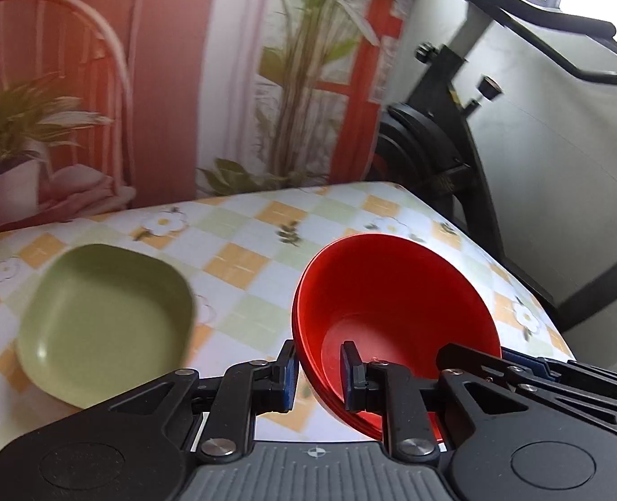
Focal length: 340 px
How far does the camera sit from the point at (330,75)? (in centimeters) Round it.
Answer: 57 cm
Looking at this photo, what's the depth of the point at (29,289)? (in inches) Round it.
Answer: 11 in
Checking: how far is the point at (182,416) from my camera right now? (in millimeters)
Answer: 75 mm
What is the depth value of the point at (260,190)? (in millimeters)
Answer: 666 mm
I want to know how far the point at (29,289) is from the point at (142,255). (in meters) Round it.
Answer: 0.17 m
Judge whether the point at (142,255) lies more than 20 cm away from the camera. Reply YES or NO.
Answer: YES
